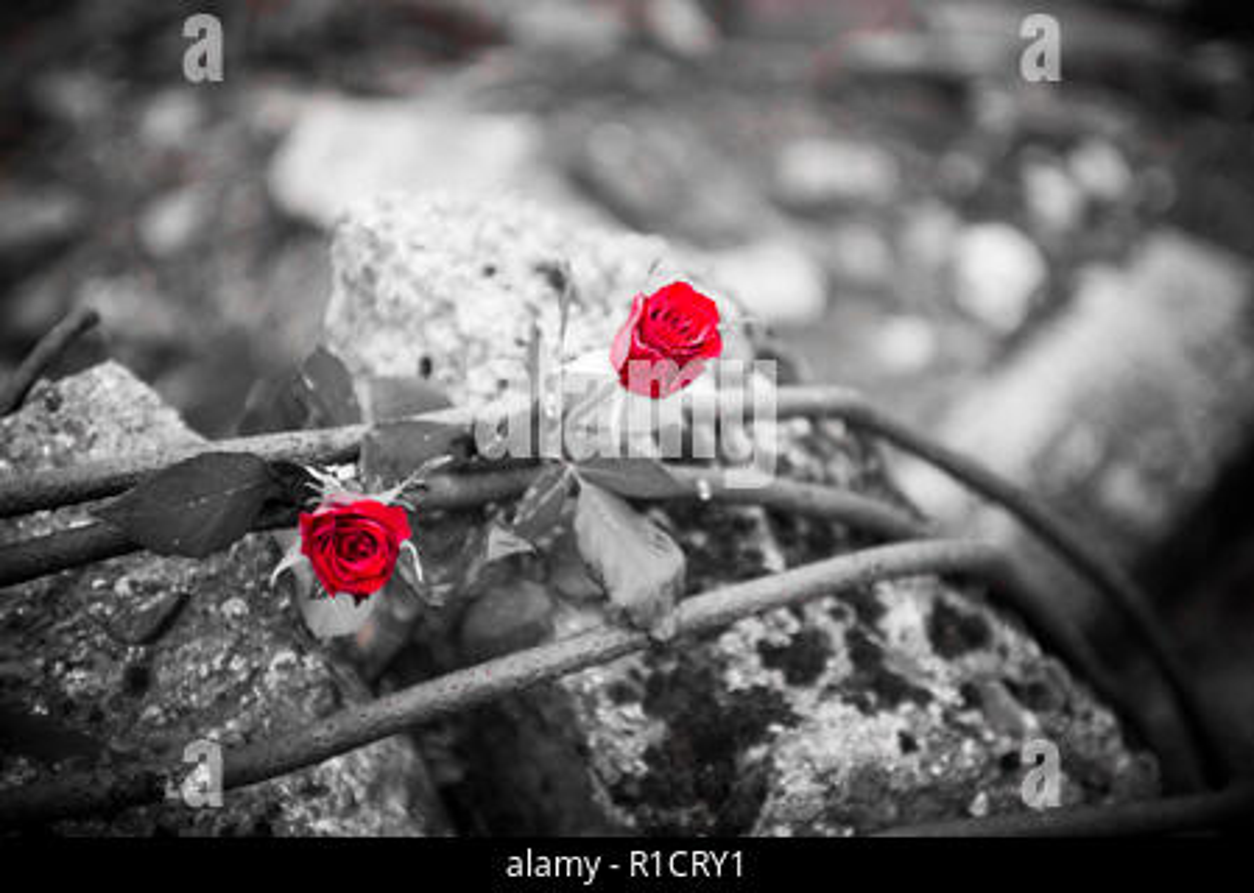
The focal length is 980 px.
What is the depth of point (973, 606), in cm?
49.9
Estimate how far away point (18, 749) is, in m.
0.362
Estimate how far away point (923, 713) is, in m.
0.446
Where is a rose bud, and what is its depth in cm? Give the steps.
Pixel: (666, 341)
Opposite edges: (627, 386), (705, 297)
Size in the image = sqrt((705 - 627)**2 + (386 - 297)**2) = 118 px
Real size ~ 4.2 cm
Depth = focal length * real size / size in the image = 980 * 4.2 / 118 = 34.9 cm
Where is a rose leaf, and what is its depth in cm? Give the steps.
Pixel: (194, 503)
Opposite edges: (107, 523), (275, 481)
Size in the image = sqrt((275 - 107)**2 + (523 - 481)**2) = 173 px
Real size ~ 6.2 cm
Depth = focal length * real size / size in the image = 980 * 6.2 / 173 = 35.1 cm
